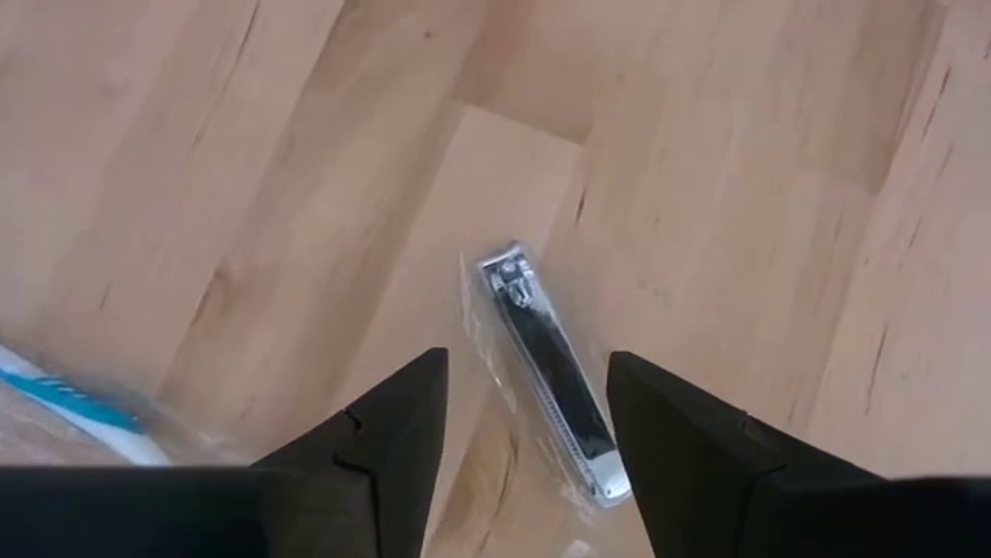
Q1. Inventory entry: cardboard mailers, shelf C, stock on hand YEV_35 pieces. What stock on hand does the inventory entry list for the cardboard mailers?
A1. The entry lists YEV_35 pieces.

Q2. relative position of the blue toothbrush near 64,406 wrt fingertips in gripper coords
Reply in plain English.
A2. About 12.5 cm to the left, 2.2 cm down and 1.7 cm forward.

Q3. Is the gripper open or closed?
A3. The gripper is open.

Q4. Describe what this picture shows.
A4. A nail clipper in a clear plastic wrapper lies on a wooden surface between two black gripper jaws, with part of a white and teal object in clear wrapping at the left edge.

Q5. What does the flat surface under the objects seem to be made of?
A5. It seems to be made of wood.

